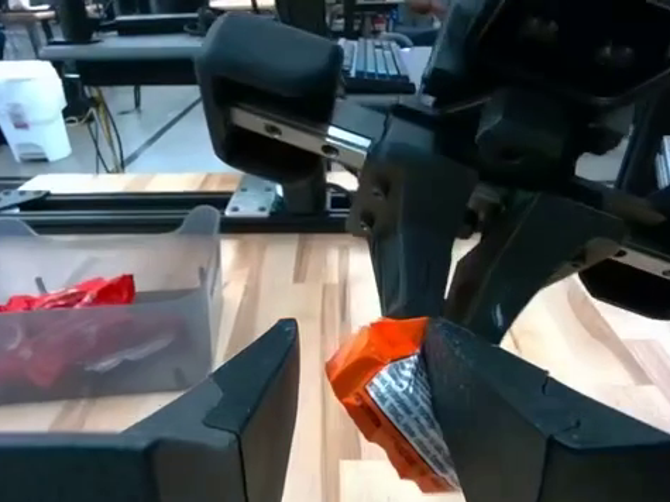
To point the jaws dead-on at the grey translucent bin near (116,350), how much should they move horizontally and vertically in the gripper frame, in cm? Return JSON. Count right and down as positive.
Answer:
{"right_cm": -14.4, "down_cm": 10.1}
